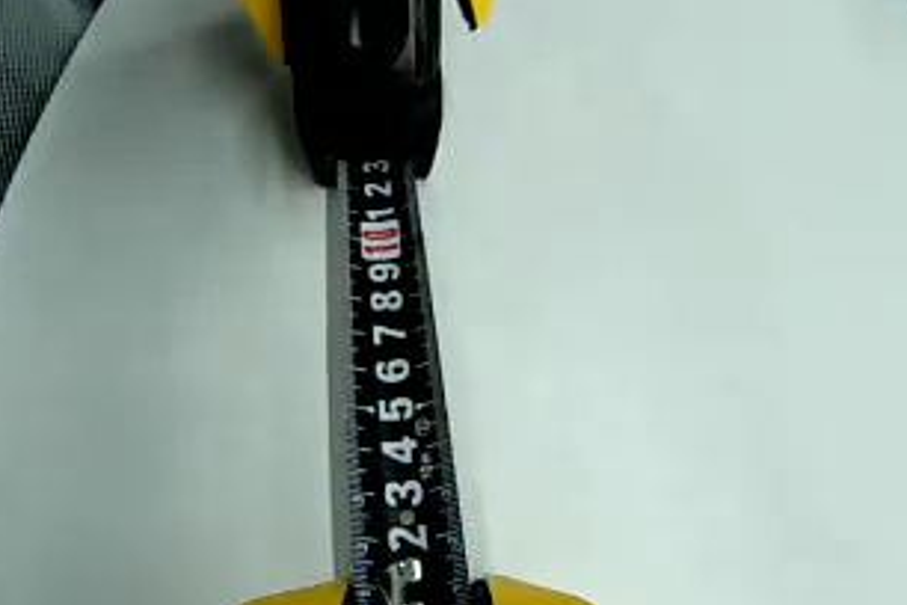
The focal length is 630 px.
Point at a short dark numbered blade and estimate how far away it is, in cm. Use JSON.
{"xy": [398, 467], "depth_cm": 13.2}
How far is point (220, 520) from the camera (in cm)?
13.2
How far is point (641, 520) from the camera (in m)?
0.129
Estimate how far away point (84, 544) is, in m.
0.127
